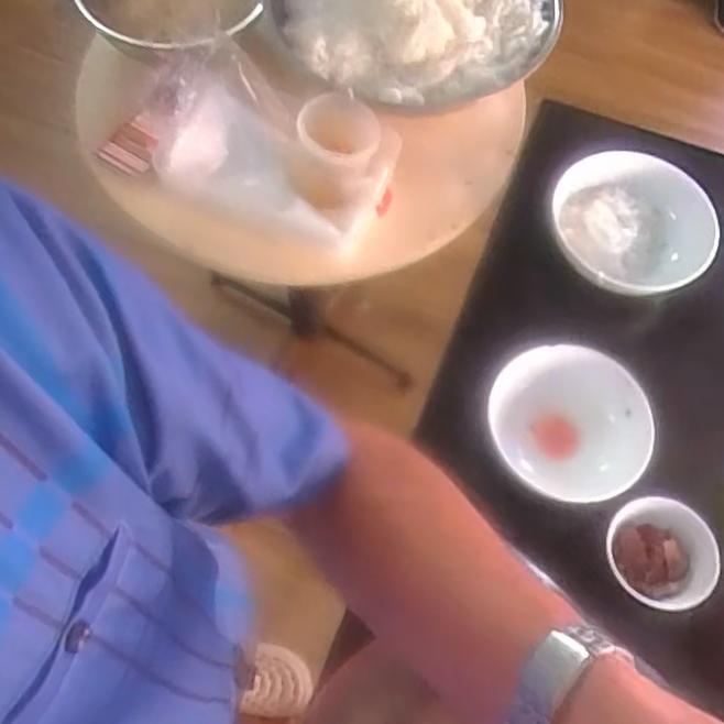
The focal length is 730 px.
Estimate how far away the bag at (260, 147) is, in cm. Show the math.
Endpoints: (144, 94), (390, 199)
Physical size: about 31.9 cm
Size in pixels = sqrt((390 - 144)^2 + (199 - 94)^2) = 267 px
Depth = focal length * physical size / size in pixels = 730 * 31.9 / 267 = 87.2 cm
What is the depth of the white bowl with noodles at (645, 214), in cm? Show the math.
Endpoints: (553, 223), (719, 223)
Physical size: about 20.1 cm
Size in pixels = 719 - 553 = 166 px
Depth = focal length * physical size / size in pixels = 730 * 20.1 / 166 = 88.4 cm
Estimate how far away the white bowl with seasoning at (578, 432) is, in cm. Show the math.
Endpoints: (487, 421), (654, 421)
Physical size: about 17.8 cm
Size in pixels = 654 - 487 = 167 px
Depth = focal length * physical size / size in pixels = 730 * 17.8 / 167 = 77.8 cm
